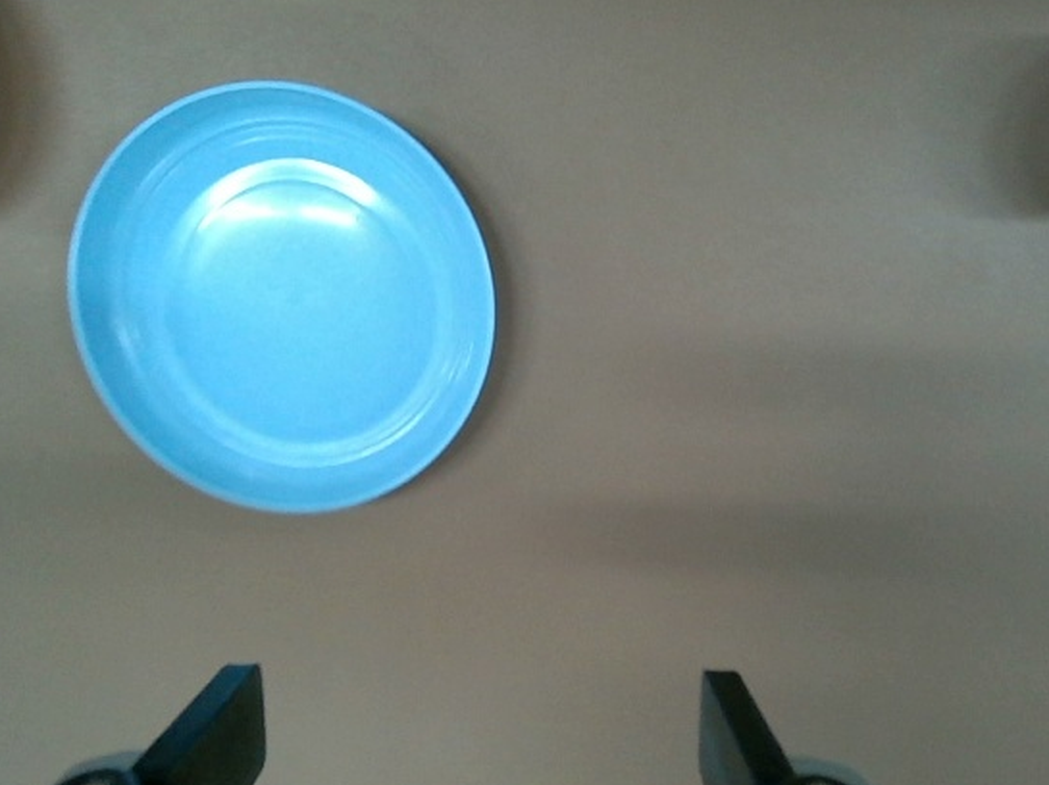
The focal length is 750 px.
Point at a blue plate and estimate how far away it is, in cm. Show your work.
Position in the image: (283, 297)
Edges: (68, 297), (495, 297)
Size in pixels = 495 - 68 = 427 px
Real size ≈ 19.8 cm
Distance = focal length · real size / size in pixels = 750 · 19.8 / 427 = 34.8 cm
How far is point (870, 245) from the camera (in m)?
0.358
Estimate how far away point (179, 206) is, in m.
0.348
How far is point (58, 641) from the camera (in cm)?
41.5
